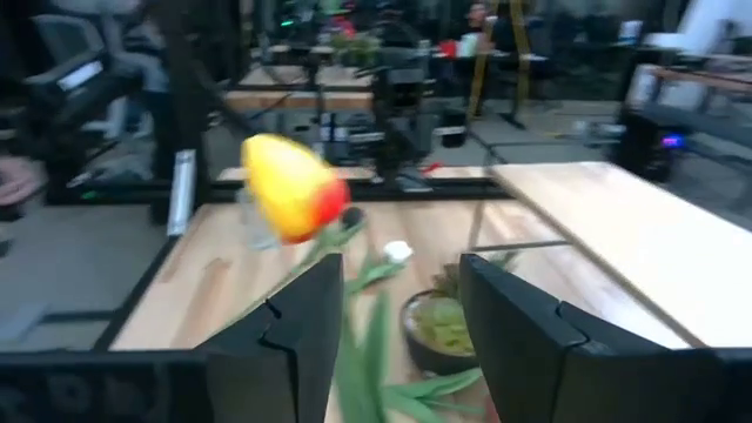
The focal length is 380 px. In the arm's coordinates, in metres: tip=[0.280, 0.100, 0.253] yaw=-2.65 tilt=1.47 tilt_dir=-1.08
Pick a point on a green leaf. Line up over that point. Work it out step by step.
Green leaf: at (442, 385)
Going straight down, the gripper lands: below the picture
Gap right in the picture ≈ 0.048 m
Gap up in the picture ≈ 0.160 m
Picture right, in the arm's axes = (cos(yaw), sin(yaw)) = (cos(-2.65), sin(-2.65)) = (-0.882, -0.472)
Picture up, in the arm's axes = (-sin(yaw), cos(yaw)) = (0.472, -0.882)
Move = gap right × picture right + gap up × picture up = 0.048 × (-0.882, -0.472) + 0.160 × (0.472, -0.882) = (0.033, -0.164) m
Target = tip + move = (0.280, 0.100) + (0.033, -0.164) = (0.313, -0.064) m
Distance to move = √(0.033² + (-0.164)²) = 0.167 m
Lined up already (within 0.02 m)? 0.167 ≥ 0.02, so no
